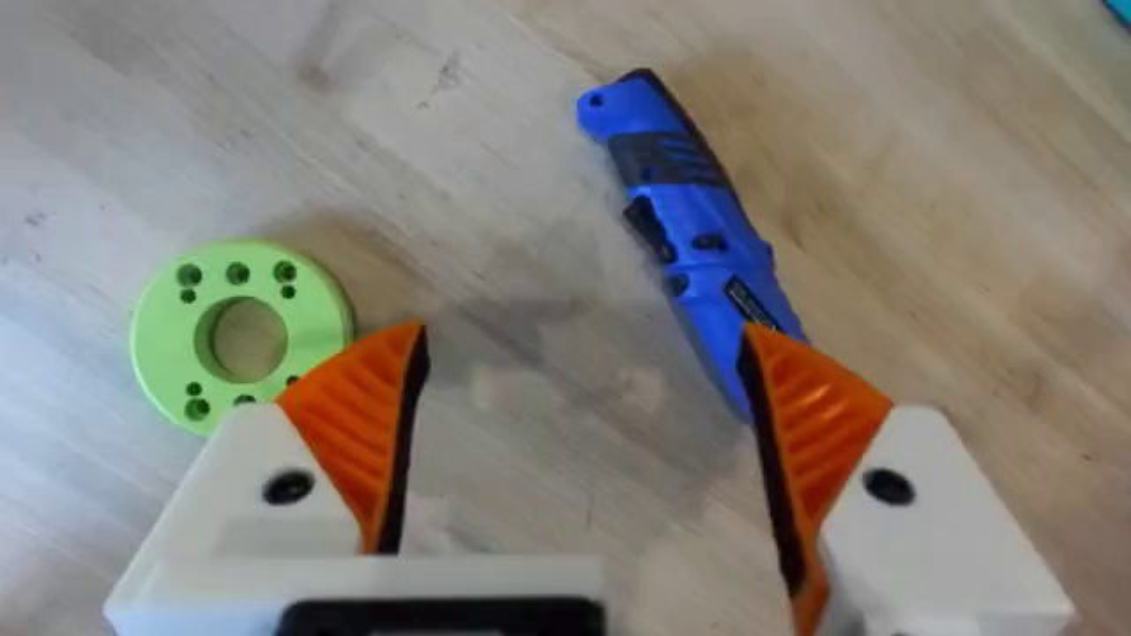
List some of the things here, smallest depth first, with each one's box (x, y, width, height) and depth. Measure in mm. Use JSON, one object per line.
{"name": "green plastic ring", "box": [131, 242, 222, 193], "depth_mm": 265}
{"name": "blue utility knife", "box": [578, 69, 230, 353], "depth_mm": 288}

